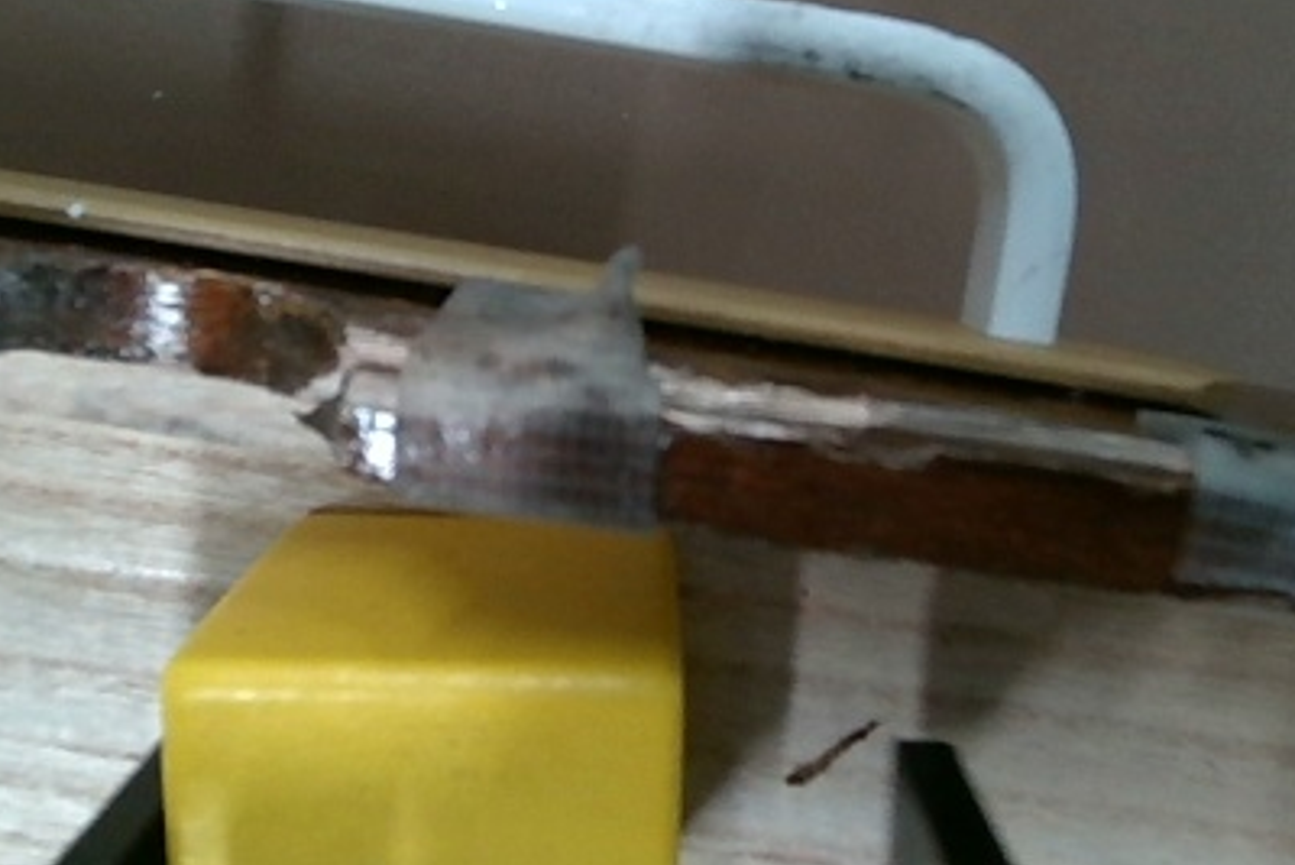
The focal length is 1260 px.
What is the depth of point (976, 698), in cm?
16.8
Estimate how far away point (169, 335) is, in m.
0.106
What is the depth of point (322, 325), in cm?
10.5
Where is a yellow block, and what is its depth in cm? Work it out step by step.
Pixel: (425, 711)
Endpoints: (166, 805), (678, 805)
Size in the image = 678 − 166 = 512 px
Actual size ≈ 5.0 cm
Distance from the camera = focal length × actual size ÷ size in the image = 1260 × 5.0 ÷ 512 = 12.3 cm
